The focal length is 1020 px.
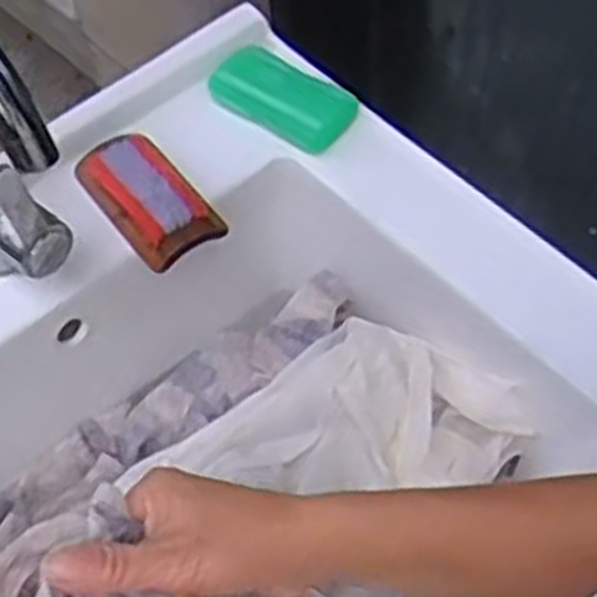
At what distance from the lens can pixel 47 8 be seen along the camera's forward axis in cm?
134.8

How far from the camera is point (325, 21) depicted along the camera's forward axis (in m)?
0.975

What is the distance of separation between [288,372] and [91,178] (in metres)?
0.191

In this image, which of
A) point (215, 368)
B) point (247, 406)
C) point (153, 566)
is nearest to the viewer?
point (153, 566)

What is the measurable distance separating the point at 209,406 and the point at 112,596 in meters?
0.313

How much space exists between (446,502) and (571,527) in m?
0.055

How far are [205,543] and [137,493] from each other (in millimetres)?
46

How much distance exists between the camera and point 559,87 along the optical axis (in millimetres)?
798

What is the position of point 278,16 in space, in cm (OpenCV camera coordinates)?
(-1.7, -26.7, 101.4)

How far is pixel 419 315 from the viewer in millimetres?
726

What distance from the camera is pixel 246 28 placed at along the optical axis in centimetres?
79.9

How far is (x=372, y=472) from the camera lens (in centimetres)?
66.4

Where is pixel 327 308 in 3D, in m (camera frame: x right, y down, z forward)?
(0.021, 0.008, 0.722)

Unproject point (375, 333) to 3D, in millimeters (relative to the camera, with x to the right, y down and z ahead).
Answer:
(55, 25, 725)

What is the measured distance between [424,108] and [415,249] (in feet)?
0.998

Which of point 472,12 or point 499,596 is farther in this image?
point 472,12

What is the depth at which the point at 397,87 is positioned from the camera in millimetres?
974

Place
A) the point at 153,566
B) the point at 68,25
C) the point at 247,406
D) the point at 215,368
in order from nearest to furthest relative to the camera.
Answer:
the point at 153,566, the point at 247,406, the point at 215,368, the point at 68,25

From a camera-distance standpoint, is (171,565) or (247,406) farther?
(247,406)

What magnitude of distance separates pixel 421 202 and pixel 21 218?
264 mm

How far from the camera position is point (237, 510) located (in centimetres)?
44.7

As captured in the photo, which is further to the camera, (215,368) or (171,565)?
(215,368)

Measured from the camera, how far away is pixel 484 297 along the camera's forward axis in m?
0.673
